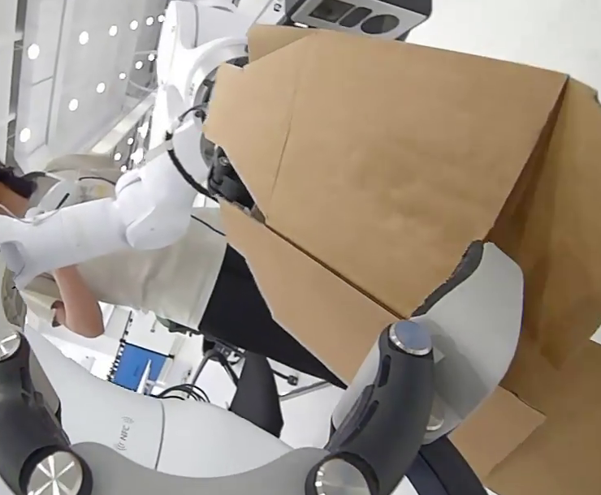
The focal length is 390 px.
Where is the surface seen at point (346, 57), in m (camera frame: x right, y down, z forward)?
(0.018, -0.076, 0.155)

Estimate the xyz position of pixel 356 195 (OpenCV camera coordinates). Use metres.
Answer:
(0.021, -0.021, 0.161)

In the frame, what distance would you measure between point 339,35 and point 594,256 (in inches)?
4.57

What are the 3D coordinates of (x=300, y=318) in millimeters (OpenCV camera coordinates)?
(-2, 36, 204)

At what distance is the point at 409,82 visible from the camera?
14.2 cm

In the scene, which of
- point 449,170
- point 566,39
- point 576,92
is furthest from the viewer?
point 566,39

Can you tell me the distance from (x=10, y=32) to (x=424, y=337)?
5.25 meters

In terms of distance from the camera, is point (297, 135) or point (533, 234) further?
point (297, 135)

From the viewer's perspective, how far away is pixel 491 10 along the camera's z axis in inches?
18.31

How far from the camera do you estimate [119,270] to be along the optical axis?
93.7 cm

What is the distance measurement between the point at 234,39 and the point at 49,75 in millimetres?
5531

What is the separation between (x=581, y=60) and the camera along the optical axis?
0.33 metres

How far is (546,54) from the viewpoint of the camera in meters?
0.37

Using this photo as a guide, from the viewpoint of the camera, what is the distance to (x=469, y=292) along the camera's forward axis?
3.81 inches

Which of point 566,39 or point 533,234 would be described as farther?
point 566,39

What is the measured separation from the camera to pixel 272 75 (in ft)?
0.60

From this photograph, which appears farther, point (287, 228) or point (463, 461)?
point (287, 228)

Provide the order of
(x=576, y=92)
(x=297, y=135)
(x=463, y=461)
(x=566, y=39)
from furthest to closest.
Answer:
1. (x=566, y=39)
2. (x=297, y=135)
3. (x=576, y=92)
4. (x=463, y=461)

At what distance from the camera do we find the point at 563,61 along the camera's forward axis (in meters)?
0.35

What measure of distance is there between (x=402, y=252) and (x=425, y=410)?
0.267ft

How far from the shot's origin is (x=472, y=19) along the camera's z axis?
19.72 inches

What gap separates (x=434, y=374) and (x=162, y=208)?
49.7 centimetres

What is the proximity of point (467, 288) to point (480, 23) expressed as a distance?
50.6cm
